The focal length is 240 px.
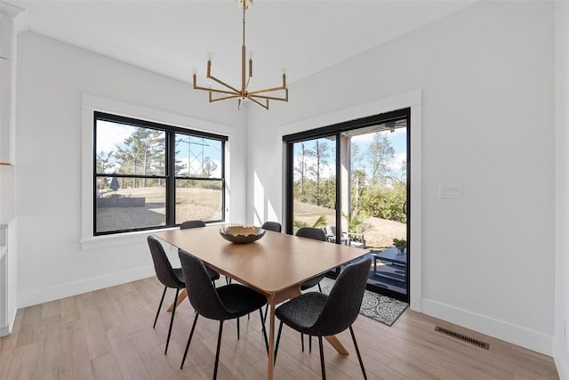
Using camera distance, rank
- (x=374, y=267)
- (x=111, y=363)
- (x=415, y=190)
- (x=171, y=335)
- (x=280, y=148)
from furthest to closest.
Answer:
(x=280, y=148) > (x=374, y=267) > (x=415, y=190) > (x=171, y=335) > (x=111, y=363)

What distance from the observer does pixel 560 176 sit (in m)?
1.70

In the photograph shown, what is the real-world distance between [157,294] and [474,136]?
147 inches

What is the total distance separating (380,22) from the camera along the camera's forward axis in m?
2.39

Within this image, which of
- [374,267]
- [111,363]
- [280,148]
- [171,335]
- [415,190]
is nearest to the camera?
[111,363]

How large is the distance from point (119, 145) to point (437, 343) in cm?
420

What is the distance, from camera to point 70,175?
9.12ft

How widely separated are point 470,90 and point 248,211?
3658 millimetres

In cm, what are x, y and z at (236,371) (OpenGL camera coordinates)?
(-33, -125, -163)

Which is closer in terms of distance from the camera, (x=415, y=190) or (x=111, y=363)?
(x=111, y=363)

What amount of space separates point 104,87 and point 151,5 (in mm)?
1405

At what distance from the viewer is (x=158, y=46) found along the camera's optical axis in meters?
2.81

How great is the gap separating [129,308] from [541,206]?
3.87 metres

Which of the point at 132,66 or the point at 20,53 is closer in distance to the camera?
the point at 20,53

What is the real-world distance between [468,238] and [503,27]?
1835mm

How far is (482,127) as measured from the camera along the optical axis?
6.90 feet

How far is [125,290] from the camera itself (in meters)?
2.92

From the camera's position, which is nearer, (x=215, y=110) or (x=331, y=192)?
(x=331, y=192)

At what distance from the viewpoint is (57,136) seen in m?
2.70

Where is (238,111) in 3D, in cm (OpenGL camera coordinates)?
(-86, 147, -445)

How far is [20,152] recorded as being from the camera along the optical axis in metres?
2.48

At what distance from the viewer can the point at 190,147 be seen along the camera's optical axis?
3951 millimetres

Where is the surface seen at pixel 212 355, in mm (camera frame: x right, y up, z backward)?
(-543, -1255, -1793)
